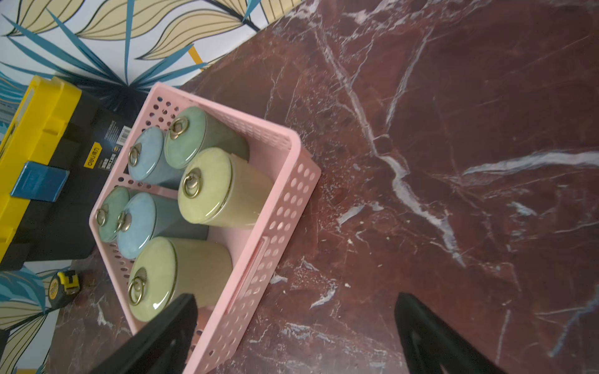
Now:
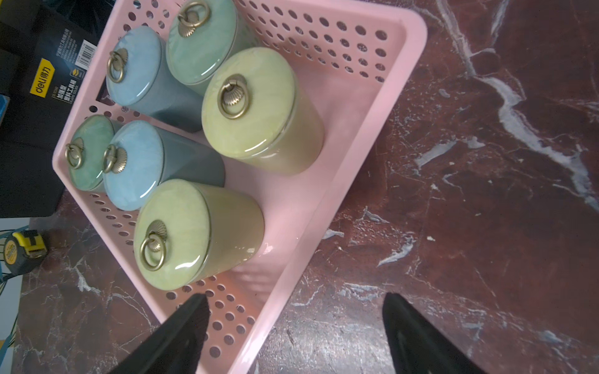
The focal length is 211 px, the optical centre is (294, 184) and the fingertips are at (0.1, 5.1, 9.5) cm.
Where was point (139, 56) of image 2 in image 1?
[147, 149]
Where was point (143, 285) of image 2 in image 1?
[131, 318]
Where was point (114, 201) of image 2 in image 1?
[122, 251]
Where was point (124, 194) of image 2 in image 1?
[129, 246]
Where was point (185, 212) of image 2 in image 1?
[160, 262]
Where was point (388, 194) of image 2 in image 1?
[318, 246]
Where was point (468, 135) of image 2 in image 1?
[372, 200]
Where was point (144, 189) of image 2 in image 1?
[141, 243]
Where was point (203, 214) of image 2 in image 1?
[172, 264]
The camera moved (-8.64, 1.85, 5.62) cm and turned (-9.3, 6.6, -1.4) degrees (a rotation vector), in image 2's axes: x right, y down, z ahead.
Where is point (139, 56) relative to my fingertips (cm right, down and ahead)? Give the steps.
Same point in image 1: (147, 149)
Lens distortion: small, but non-square pixels can throw off triangulation
Depth ≈ 20.9 cm
Right of the camera ≈ -15.4 cm
Down from the camera ≈ -11.8 cm
Offset = (right, down, depth) - fingertips = (-15.4, -11.8, 20.9) - (0.1, 5.1, 9.5) = (-15.5, -16.9, 11.4) cm
Would the fingertips close on that exact spot? no
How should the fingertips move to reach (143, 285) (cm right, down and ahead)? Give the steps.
Same point in image 1: (131, 318)
Lens distortion: small
Corrected for the turn = (131, 318) rotated by (9.3, -6.6, 1.4) degrees = (102, 280)
Parallax in x = 102 - 143 = -41 px
Pixels from centre = 102 - 294 = -192 px
Depth = (focal length × move right - pixels from centre × move ahead) / parallax = (211 × (-8.64) - (-192) × 5.62) / (-41) = (-1823.04 - (-1079.04)) / (-41) = -744 / (-41) = 18.1 cm
Right of the camera ≈ -13.0 cm
Down from the camera ≈ 8.1 cm
Offset = (right, down, depth) - fingertips = (-13.0, 8.1, 18.1) - (0.1, 5.1, 9.5) = (-13.1, 3.0, 8.6) cm
Would the fingertips close on that exact spot? no
